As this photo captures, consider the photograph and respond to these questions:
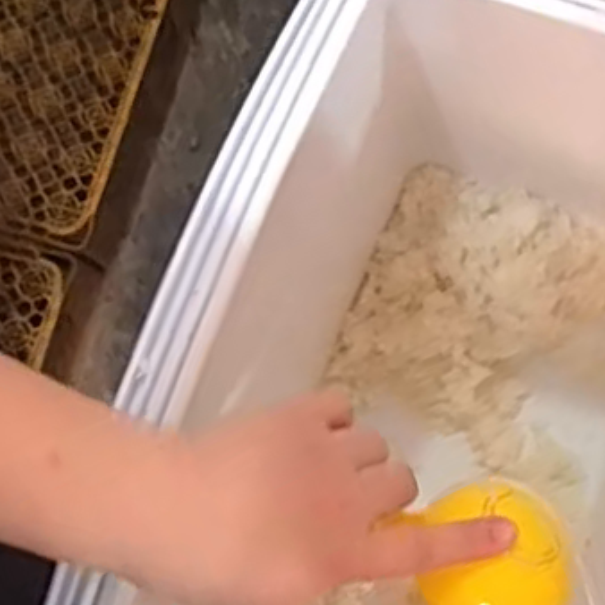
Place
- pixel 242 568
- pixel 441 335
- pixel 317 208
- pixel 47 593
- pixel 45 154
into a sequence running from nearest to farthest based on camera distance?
1. pixel 242 568
2. pixel 47 593
3. pixel 441 335
4. pixel 317 208
5. pixel 45 154

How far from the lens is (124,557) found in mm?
396

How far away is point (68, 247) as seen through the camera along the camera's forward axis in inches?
50.56

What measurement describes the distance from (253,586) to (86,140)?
3.194 feet

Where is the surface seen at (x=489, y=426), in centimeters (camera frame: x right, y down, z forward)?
(15.0, 9.9, 79.1)

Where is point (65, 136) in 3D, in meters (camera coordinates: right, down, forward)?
(-0.292, -0.209, 1.305)

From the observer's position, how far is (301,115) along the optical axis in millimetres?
523

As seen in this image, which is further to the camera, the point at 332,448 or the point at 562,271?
the point at 562,271

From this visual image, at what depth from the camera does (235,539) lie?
0.408 m

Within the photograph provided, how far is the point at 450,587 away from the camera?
1.452ft

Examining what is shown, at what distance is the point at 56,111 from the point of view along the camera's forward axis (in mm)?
1319

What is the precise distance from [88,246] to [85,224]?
0.027m

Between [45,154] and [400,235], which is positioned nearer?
[400,235]

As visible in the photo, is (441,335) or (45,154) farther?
(45,154)

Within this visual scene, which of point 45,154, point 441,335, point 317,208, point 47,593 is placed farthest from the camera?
point 45,154

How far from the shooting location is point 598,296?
79.1cm

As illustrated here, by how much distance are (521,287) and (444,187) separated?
0.105 m

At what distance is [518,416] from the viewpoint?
0.801 metres

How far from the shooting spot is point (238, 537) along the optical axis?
1.339 feet

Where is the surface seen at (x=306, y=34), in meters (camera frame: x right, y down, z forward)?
(0.003, -0.141, 0.526)

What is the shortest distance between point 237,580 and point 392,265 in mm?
432

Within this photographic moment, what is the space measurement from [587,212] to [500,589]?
42.8 centimetres

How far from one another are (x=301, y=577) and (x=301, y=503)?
0.029 metres
